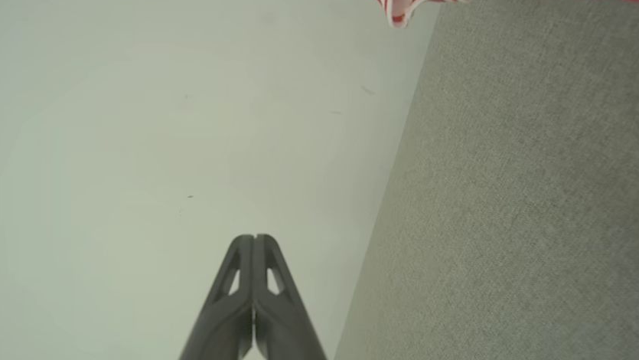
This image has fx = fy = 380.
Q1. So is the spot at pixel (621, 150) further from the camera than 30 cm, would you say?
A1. No

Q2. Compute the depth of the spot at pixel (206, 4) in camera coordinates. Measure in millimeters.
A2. 429 mm

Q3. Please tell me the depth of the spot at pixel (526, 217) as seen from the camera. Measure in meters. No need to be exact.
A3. 0.20 m

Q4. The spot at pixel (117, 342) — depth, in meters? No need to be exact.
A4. 0.63 m

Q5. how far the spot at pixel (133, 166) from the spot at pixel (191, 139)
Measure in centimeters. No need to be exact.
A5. 9 cm

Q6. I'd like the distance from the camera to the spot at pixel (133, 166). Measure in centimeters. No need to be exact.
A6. 49 cm

